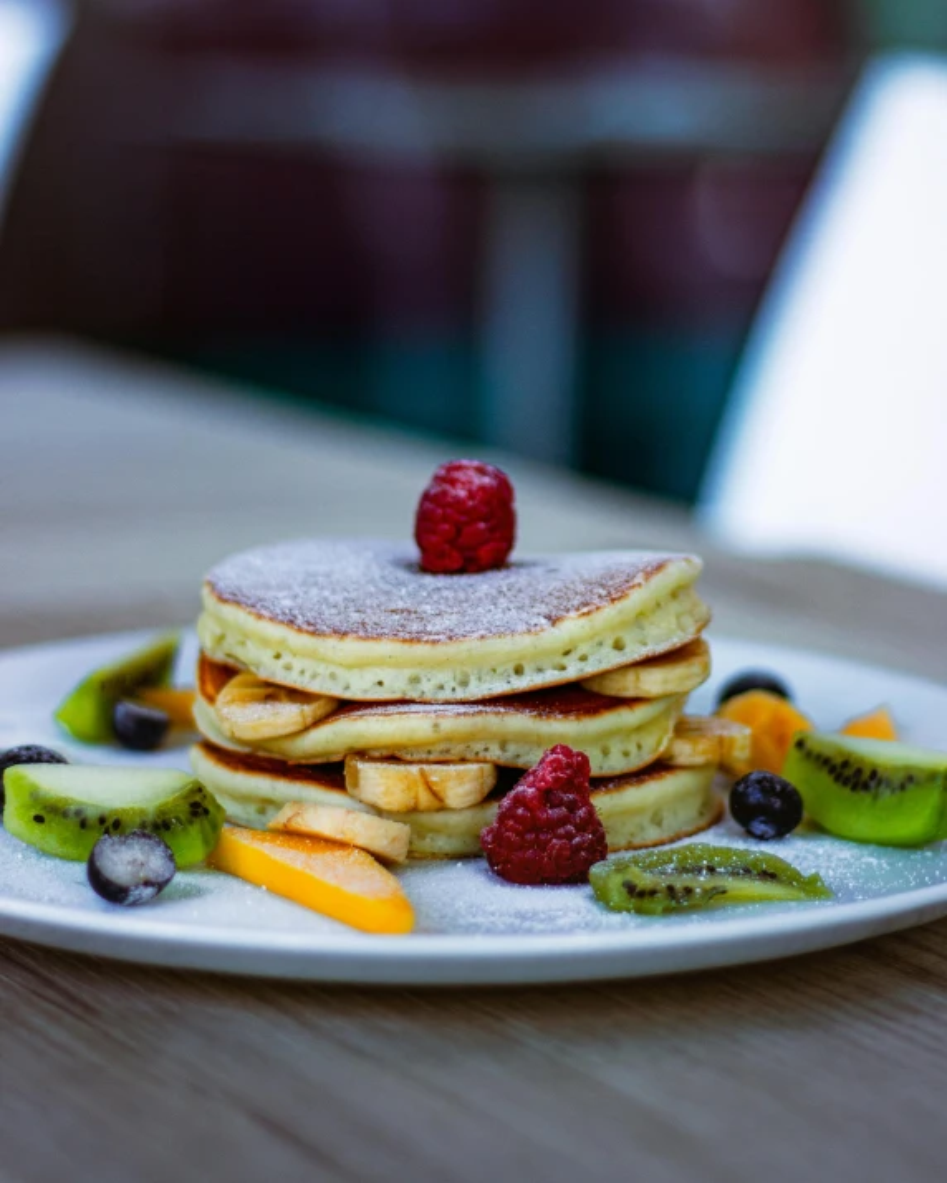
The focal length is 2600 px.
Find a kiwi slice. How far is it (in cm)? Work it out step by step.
Location: (699, 879)
Endpoints: (590, 881), (820, 879)
Size in pixels = sqrt((820 - 590)**2 + (881 - 879)**2) = 230 px
Real size ~ 3.9 cm
Distance from the camera = focal length * real size / size in pixels = 2600 * 3.9 / 230 = 44.1 cm
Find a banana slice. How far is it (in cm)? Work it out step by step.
Location: (418, 785)
Endpoints: (346, 781), (494, 785)
Size in pixels = sqrt((494 - 346)**2 + (785 - 781)**2) = 148 px
Real size ~ 2.7 cm
Distance from the camera = focal length * real size / size in pixels = 2600 * 2.7 / 148 = 47.4 cm
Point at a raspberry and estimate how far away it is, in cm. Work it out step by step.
Location: (547, 824)
Endpoints: (522, 882), (578, 751)
Size in pixels = sqrt((578 - 522)**2 + (882 - 751)**2) = 142 px
Real size ~ 2.5 cm
Distance from the camera = focal length * real size / size in pixels = 2600 * 2.5 / 142 = 45.8 cm
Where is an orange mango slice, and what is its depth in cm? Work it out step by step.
Location: (318, 877)
Endpoints: (221, 841), (413, 912)
Size in pixels = sqrt((413 - 221)**2 + (912 - 841)**2) = 205 px
Real size ~ 3.4 cm
Distance from the camera = focal length * real size / size in pixels = 2600 * 3.4 / 205 = 43.1 cm
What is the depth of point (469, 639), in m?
0.48
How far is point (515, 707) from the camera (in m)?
0.49
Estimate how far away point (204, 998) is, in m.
0.41
